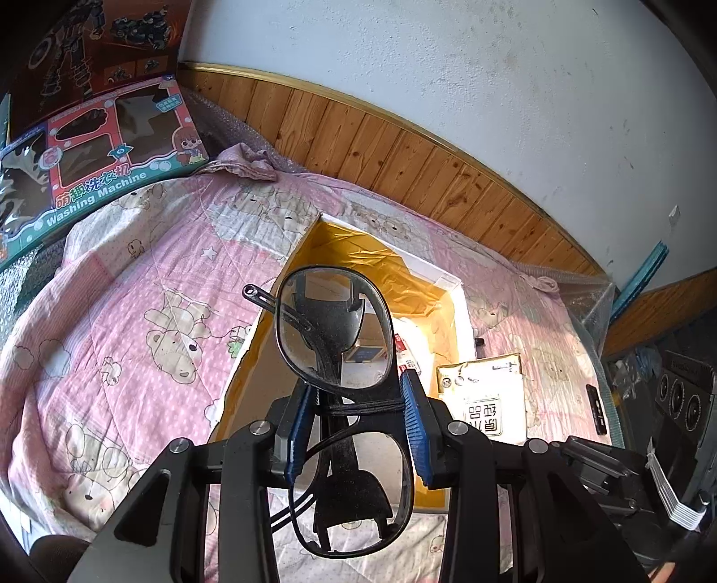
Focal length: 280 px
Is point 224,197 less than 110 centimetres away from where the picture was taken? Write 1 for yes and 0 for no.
1
